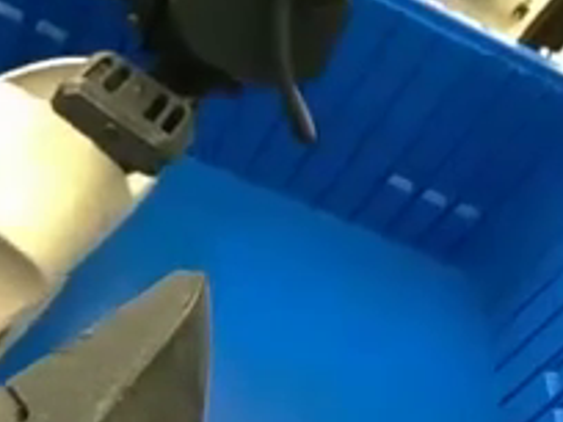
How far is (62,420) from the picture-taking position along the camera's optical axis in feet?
0.229

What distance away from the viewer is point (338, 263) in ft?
2.224

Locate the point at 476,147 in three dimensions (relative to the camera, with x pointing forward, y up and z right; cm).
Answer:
(67.1, 4.9, 14.9)

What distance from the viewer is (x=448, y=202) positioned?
0.704 metres

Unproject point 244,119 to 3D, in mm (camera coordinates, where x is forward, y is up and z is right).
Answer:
(660, 68, -26)

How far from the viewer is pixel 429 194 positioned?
2.291ft

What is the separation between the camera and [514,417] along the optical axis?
24.84 inches

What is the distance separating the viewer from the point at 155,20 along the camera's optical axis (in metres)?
0.384

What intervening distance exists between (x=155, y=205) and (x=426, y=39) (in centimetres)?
22.0

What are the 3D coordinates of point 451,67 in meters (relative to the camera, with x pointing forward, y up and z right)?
(0.628, 0.103, 0.122)

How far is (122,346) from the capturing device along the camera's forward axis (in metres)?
0.083

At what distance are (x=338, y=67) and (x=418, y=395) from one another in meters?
0.237

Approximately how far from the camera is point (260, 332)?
0.598m

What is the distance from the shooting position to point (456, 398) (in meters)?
0.642

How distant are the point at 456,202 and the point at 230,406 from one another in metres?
0.264
